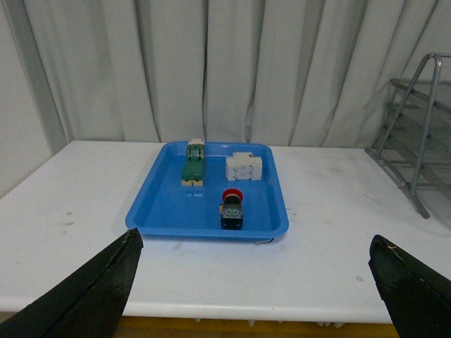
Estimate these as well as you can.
Q: What is the projected distance from the fingertips to the button at (230,208) along the approach direction (inches)? Format: JSON
A: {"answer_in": 11.8}
Q: left or right to line up w/ the blue tray at (173,211)? Format: JSON
A: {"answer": "left"}
Q: how far do I still have to push forward to be even with the blue tray at (173,211)
I need it in inches. Format: JSON
A: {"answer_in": 13.1}
